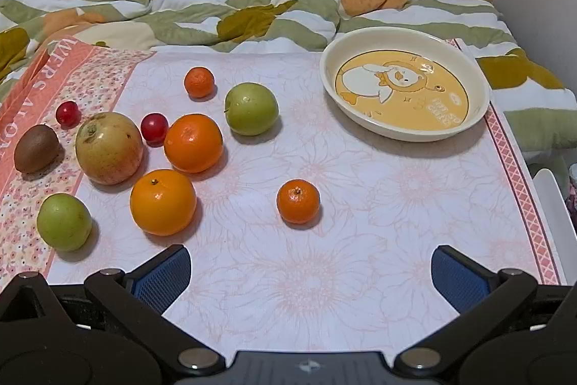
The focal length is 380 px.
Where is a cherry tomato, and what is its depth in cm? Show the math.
Location: (154, 125)
Edges: (154, 112), (154, 144)
Apparent size = 144 - 112 = 32 px
Physical size ~ 3.3 cm
Depth = focal length * physical size / apparent size = 380 * 3.3 / 32 = 39.2 cm
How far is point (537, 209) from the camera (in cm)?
32.7
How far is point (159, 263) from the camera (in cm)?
11.0
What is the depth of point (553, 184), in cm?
31.3
